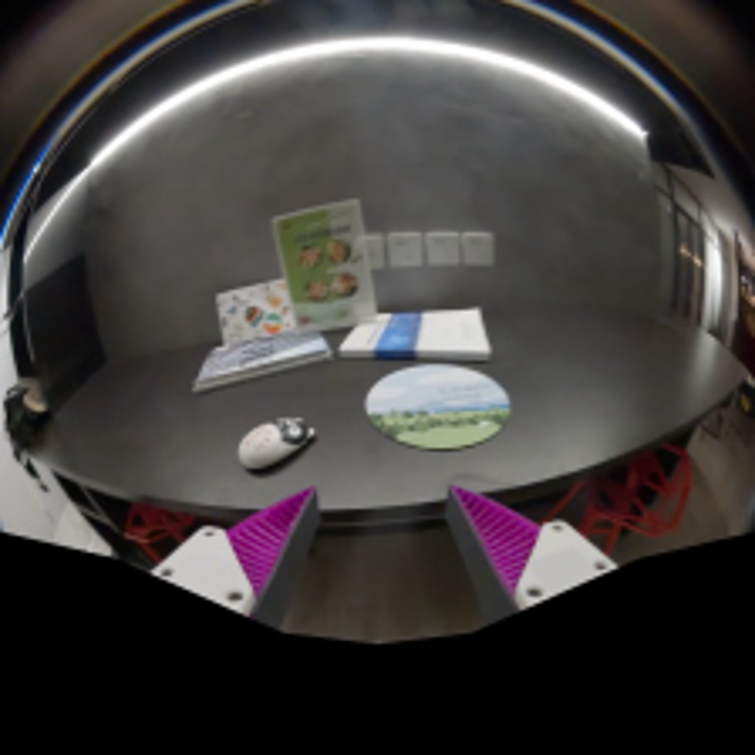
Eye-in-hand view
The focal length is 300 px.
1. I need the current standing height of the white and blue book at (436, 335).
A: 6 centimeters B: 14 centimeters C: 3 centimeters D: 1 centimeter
C: 3 centimeters
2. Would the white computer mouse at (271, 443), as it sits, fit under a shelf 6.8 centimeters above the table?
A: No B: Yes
B: Yes
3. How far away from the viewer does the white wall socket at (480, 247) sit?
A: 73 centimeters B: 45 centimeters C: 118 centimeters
A: 73 centimeters
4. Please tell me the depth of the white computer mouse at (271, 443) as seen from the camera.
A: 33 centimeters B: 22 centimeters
A: 33 centimeters
